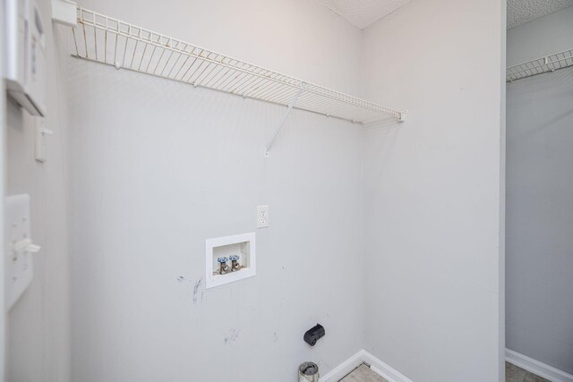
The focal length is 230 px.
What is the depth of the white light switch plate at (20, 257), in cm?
34.3
